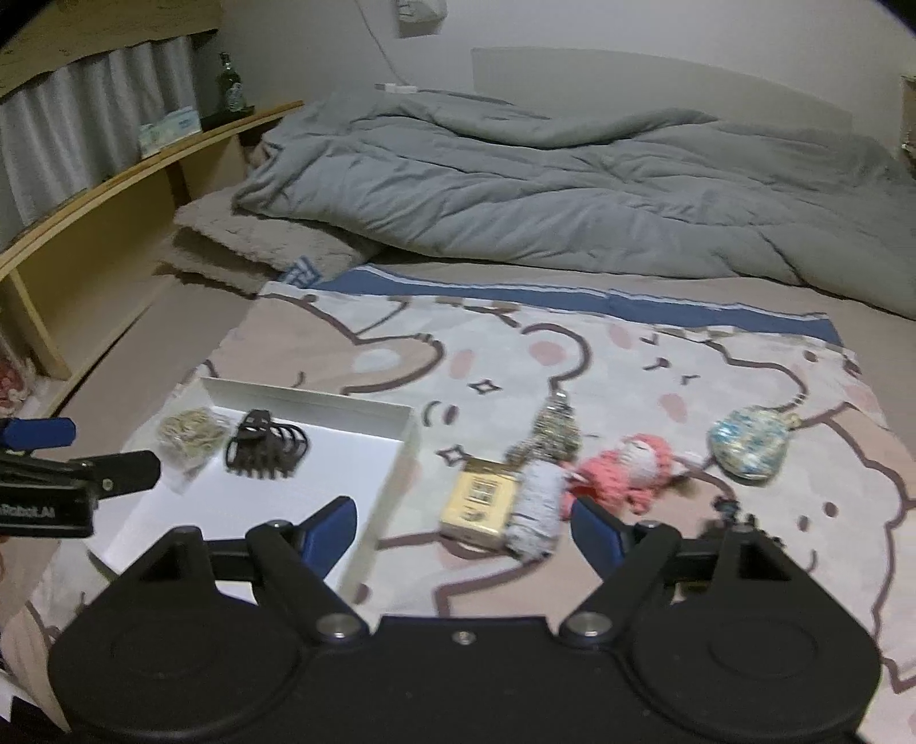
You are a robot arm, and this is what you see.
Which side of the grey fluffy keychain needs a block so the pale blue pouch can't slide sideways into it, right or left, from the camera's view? Right.
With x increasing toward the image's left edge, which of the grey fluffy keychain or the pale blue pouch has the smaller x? The pale blue pouch.
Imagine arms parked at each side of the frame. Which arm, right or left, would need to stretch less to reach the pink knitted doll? Right.
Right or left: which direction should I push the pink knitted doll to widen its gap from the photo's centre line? Right.
